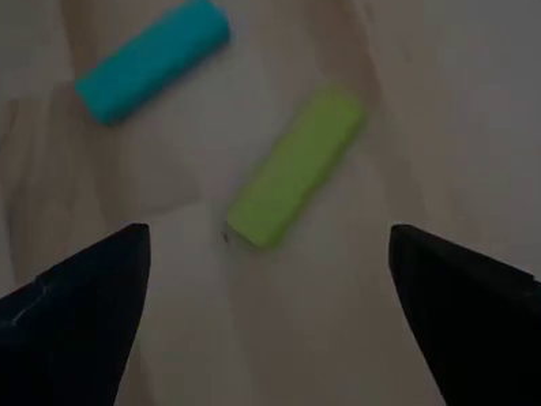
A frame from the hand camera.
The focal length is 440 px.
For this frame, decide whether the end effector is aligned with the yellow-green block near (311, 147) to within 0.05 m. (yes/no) Yes.
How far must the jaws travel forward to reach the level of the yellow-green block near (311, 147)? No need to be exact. About 9 cm.
